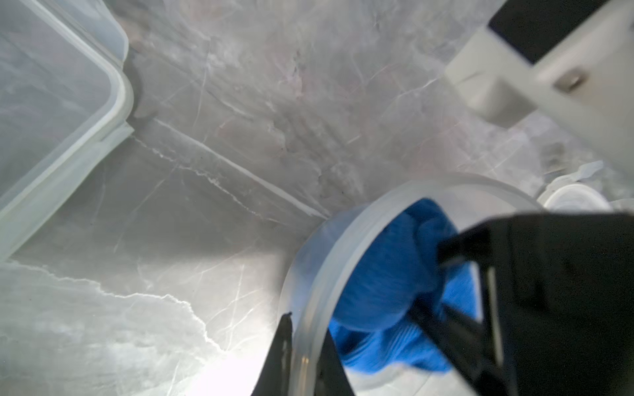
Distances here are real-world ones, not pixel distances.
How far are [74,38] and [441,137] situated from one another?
0.280m

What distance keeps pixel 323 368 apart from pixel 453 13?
0.312m

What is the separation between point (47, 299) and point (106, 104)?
11.0 centimetres

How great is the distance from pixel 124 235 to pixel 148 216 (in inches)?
0.64

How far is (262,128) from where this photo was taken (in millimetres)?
162

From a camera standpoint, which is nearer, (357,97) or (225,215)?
(225,215)

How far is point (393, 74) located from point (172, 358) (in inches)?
10.33

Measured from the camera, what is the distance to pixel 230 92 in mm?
157

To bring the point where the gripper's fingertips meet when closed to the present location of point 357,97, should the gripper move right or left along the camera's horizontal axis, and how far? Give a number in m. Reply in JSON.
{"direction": "right", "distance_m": 0.043}

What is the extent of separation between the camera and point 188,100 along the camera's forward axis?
0.149m

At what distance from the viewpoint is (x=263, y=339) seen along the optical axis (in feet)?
0.497

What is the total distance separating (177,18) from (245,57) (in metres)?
0.048

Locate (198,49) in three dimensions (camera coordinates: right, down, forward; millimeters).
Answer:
(-75, -98, 154)

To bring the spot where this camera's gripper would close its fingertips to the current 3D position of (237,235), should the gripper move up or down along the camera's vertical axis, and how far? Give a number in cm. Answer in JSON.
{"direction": "up", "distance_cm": 2.8}

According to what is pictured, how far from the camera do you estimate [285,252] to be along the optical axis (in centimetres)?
16.0

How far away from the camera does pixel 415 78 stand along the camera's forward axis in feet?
0.672

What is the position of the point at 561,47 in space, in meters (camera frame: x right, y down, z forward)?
(0.077, -0.043, 0.066)

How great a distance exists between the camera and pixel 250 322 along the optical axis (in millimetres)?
150

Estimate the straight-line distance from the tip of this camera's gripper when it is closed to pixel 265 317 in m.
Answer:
0.069

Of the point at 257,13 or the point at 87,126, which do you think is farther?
the point at 257,13

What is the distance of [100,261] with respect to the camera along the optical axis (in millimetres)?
130

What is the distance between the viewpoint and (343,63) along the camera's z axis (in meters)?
0.185

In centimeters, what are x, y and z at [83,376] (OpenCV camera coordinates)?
(-12.5, 9.3, 12.4)

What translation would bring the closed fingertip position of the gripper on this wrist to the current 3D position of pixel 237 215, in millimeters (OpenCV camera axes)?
(-48, -40, 58)

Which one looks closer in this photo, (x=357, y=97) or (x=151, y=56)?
(x=151, y=56)
